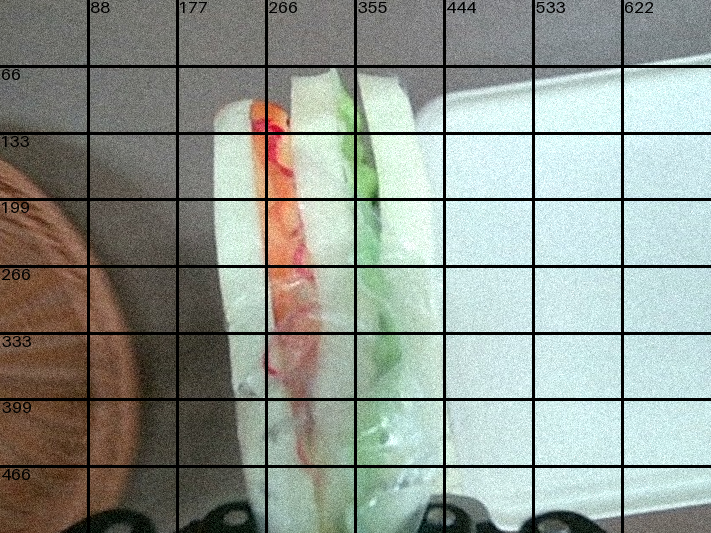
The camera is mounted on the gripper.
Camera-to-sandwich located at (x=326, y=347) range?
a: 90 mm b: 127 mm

b: 127 mm

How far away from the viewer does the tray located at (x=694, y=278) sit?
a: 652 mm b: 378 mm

b: 378 mm

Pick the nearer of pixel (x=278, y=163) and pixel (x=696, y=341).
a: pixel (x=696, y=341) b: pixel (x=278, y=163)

b: pixel (x=278, y=163)

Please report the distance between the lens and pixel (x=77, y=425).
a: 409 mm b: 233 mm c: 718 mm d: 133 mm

a: 409 mm

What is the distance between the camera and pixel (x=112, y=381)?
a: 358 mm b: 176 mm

a: 358 mm

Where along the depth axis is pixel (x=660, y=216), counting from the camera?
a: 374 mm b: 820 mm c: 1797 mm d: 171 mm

a: 374 mm

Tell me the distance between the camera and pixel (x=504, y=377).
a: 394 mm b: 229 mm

a: 394 mm

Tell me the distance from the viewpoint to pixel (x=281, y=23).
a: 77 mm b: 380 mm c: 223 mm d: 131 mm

b: 380 mm

